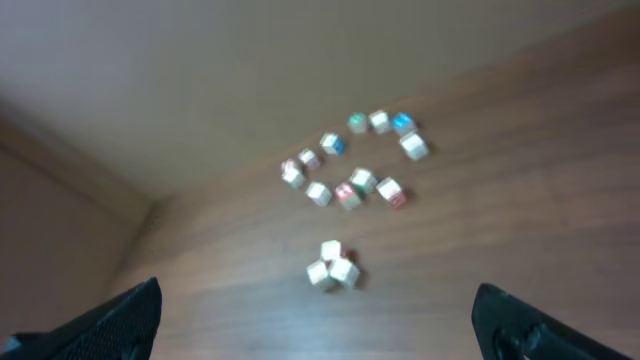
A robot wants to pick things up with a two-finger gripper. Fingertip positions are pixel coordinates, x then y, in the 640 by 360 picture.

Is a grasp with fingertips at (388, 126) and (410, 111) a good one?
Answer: No

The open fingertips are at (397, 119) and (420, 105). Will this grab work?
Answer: No

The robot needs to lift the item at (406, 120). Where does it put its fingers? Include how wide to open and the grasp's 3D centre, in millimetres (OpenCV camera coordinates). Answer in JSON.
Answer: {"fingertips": [[393, 133], [416, 119]], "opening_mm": 52, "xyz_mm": [172, -103, 635]}

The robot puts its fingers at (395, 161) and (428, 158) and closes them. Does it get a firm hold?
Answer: No

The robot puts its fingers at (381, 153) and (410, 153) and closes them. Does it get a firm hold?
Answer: No

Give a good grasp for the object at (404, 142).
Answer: [[401, 155], [429, 141]]

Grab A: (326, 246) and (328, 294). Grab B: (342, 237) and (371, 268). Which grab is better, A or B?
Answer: A

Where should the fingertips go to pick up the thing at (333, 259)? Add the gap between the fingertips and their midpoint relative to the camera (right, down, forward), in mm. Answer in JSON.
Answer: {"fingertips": [[314, 288], [355, 258]], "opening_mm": 83, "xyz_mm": [28, 151, 515]}

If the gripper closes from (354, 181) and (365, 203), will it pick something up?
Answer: No

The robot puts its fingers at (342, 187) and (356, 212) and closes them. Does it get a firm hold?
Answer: Yes

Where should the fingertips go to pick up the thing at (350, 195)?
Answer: [[339, 204], [362, 191]]

